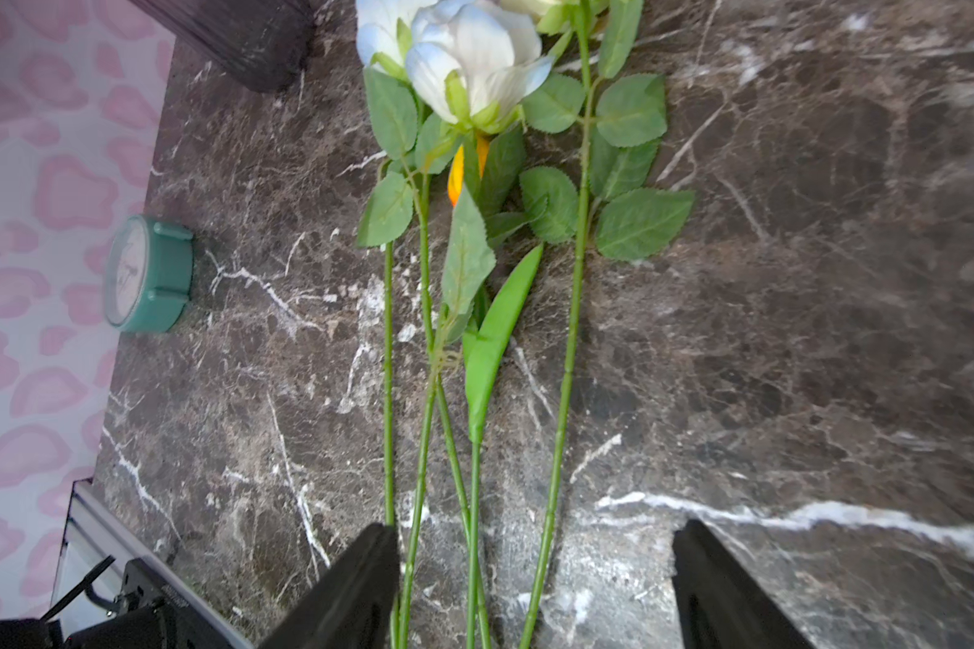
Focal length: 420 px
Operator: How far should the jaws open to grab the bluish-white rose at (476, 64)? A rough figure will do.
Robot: 7cm.
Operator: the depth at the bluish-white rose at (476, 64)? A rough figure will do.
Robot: 22cm.
